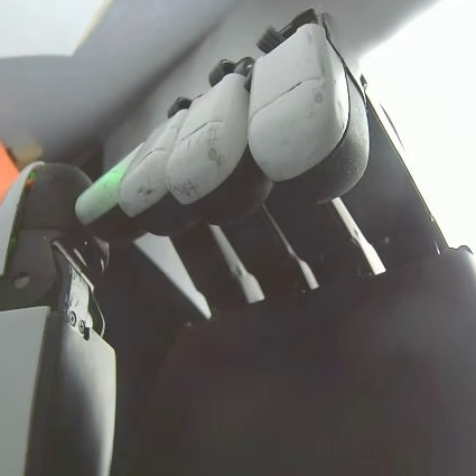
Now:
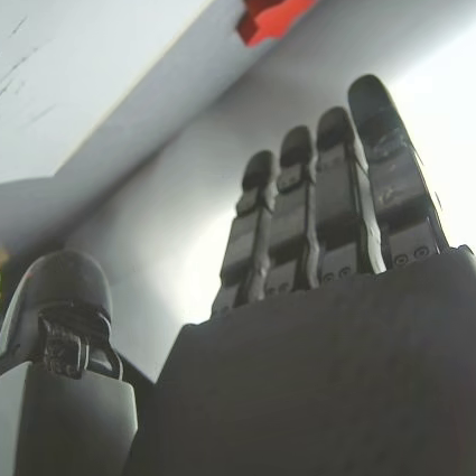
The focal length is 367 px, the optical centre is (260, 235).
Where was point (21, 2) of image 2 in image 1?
out of view
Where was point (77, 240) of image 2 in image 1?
[116, 142]
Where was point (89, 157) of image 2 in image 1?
[114, 37]
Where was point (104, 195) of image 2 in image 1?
[140, 92]
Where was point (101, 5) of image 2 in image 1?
out of view
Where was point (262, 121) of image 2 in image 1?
[320, 4]
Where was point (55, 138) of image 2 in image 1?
[65, 1]
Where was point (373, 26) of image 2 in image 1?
out of view
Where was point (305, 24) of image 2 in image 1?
out of view
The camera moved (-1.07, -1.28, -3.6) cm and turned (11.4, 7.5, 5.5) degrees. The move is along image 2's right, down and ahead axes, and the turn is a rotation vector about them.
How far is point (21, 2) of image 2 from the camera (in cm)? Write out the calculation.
Same point in image 1: out of view, so can't triangulate
Depth by eye ≈ 13.4 cm
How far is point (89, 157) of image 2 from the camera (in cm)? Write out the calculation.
Same point in image 1: (114, 37)
Lens distortion: small
Without the rotation = (114, 37) rotated by (-11.4, -7.5, -5.5) degrees = (54, 130)
Parallax in x = 54 − 89 = -35 px
Pixels from centre = 54 − 260 = -206 px
Depth = (focal length × move right − pixels from centre × move ahead) ÷ parallax = (367 × (-1.07) − (-206) × (-3.6)) ÷ (-35) = (-392.69 − 741.6) ÷ (-35) = -1134.29 ÷ (-35) = 32.4 cm
